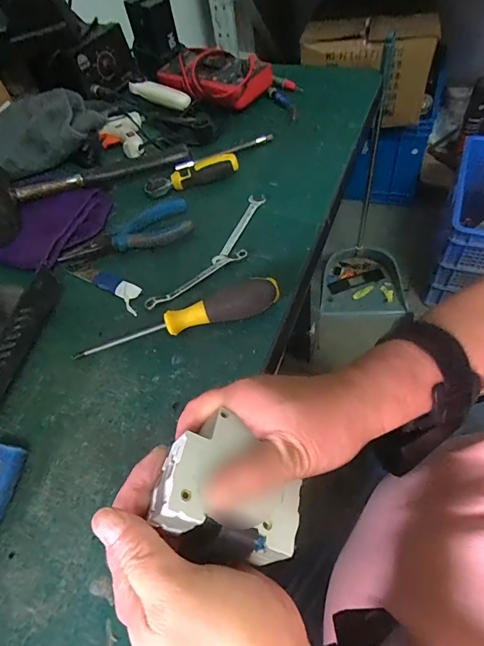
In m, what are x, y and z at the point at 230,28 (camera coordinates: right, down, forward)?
(-0.040, -1.034, 1.368)

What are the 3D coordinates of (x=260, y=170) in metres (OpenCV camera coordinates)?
(0.024, -0.202, 0.515)

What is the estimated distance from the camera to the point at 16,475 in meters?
0.313

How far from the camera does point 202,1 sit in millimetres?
1363

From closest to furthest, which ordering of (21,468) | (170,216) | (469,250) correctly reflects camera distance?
1. (21,468)
2. (170,216)
3. (469,250)

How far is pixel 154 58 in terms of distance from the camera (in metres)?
0.688

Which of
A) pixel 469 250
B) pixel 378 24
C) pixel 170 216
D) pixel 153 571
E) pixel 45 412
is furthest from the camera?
pixel 378 24

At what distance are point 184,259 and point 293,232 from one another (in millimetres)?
130

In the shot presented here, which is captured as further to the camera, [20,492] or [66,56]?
[66,56]

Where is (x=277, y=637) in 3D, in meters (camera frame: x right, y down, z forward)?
(0.016, 0.138, 0.171)

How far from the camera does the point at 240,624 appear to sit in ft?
0.537

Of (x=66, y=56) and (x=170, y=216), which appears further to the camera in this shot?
(x=66, y=56)

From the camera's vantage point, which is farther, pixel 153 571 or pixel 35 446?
pixel 35 446

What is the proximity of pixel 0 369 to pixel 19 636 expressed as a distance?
0.200m

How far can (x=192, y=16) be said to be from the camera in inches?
56.02

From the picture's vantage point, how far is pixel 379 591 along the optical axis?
27.4cm

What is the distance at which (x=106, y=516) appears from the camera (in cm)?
18.7

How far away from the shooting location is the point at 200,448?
21.2cm

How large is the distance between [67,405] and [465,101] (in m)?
1.968

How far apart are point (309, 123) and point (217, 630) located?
0.598m

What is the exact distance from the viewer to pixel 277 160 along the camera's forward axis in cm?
52.1

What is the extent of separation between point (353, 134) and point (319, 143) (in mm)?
48

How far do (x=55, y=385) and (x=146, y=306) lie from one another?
0.115 m
